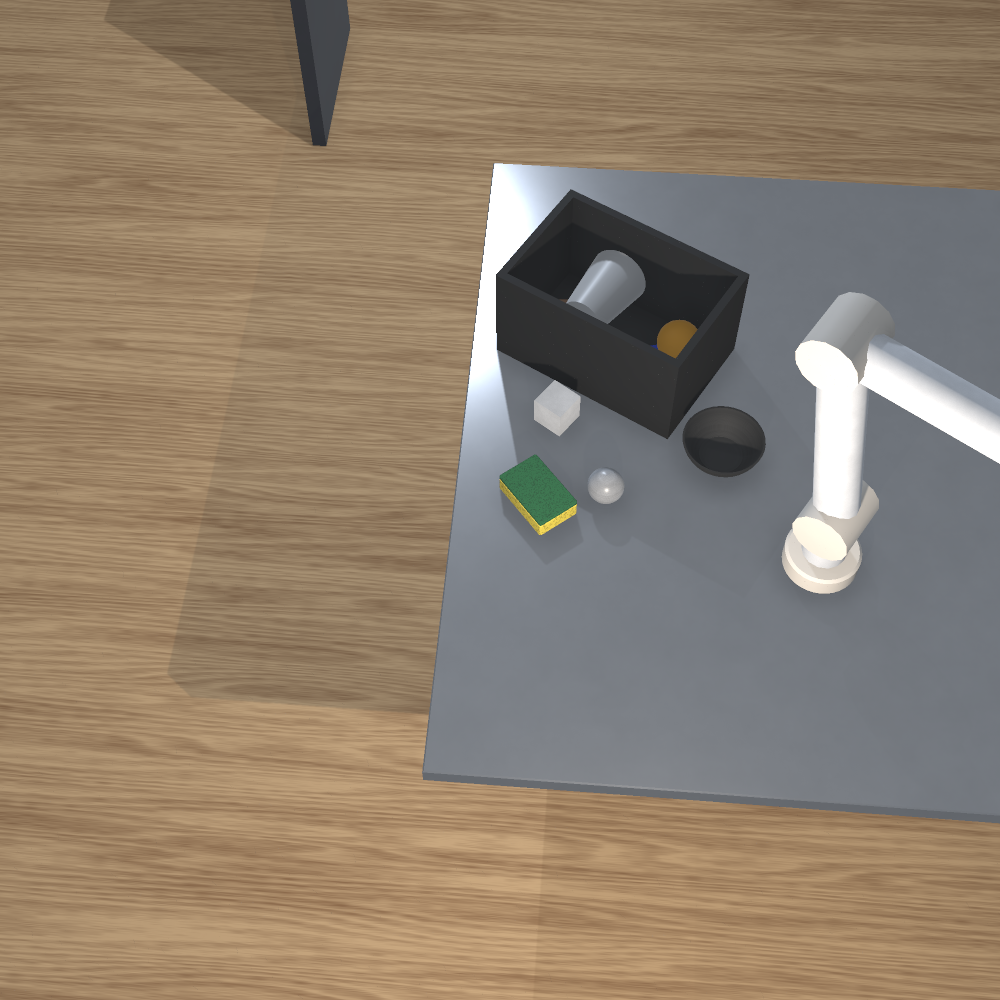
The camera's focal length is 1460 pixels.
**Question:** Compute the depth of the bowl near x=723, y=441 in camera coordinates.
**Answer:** 2.11 m

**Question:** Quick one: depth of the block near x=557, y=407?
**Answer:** 2.09 m

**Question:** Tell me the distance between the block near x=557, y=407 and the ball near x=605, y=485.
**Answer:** 0.15 m

